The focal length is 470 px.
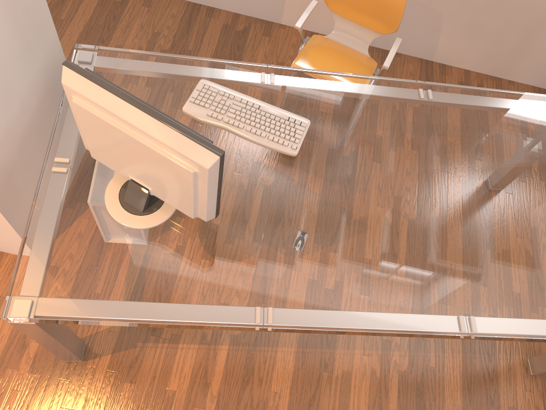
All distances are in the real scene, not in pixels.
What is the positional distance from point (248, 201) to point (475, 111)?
1086 mm

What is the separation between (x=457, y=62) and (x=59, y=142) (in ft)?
8.55

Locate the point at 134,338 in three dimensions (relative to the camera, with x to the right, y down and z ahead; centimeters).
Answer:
(-62, 59, 211)

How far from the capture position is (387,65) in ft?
7.36

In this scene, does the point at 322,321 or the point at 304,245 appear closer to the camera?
the point at 322,321

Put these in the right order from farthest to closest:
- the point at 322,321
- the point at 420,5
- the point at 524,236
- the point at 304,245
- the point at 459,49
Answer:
the point at 459,49
the point at 420,5
the point at 524,236
the point at 304,245
the point at 322,321

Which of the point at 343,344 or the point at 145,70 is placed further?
the point at 343,344

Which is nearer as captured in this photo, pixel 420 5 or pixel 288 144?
pixel 288 144

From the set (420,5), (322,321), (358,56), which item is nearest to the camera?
(322,321)

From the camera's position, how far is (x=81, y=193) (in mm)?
1582

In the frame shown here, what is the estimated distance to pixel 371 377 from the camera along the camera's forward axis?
85.7 inches

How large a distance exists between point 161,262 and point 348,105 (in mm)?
979

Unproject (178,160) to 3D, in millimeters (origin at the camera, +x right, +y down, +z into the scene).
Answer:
(-258, -121, 1290)

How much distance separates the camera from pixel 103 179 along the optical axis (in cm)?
162

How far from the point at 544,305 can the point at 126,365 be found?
167 centimetres

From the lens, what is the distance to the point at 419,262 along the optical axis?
1.64m

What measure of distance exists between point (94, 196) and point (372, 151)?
40.7 inches

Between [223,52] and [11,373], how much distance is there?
2.09m

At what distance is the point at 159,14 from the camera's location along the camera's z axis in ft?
9.98

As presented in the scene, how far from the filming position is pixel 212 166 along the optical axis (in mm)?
1252

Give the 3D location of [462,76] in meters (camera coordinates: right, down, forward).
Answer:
(1.27, -0.86, 3.18)

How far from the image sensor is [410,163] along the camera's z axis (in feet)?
6.03

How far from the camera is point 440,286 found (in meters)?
1.61
